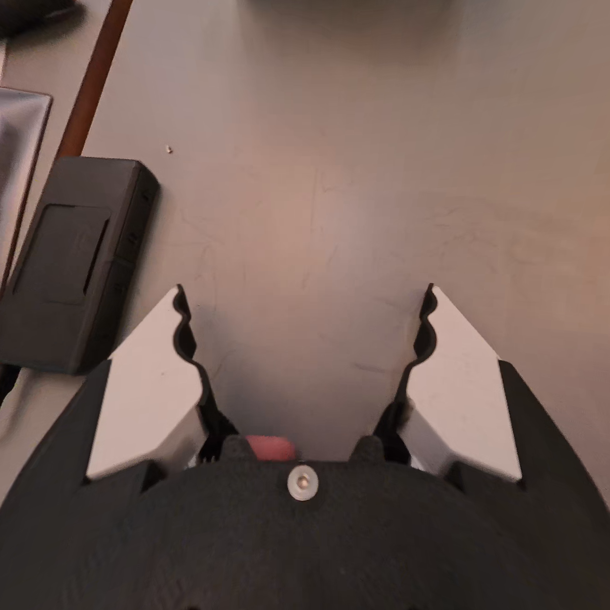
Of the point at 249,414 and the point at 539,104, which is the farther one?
the point at 539,104

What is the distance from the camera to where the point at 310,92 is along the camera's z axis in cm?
17.9

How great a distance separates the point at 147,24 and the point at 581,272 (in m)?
0.353

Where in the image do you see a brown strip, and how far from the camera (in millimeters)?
[95, 76], 199 millimeters

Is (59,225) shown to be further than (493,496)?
Yes

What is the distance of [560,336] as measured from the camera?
0.133 meters

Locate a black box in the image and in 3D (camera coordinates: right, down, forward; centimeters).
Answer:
(76, 270), at (-12.8, -1.9, 14.3)

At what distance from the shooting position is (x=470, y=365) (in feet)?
0.260

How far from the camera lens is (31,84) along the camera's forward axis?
199mm

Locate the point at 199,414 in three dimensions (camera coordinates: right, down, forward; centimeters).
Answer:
(-2.8, 2.9, 6.8)

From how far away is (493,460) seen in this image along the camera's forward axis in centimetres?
5.6

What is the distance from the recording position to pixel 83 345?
0.135m

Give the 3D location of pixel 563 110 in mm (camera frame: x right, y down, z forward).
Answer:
(160, -120, 159)

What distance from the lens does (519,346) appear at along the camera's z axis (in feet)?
0.440

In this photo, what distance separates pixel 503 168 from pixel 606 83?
8.7 centimetres

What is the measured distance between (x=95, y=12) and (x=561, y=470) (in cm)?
38.7

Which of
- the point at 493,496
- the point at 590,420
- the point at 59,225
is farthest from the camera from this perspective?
the point at 59,225

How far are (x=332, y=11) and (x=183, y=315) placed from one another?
0.824 ft

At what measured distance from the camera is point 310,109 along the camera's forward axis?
17.6 cm
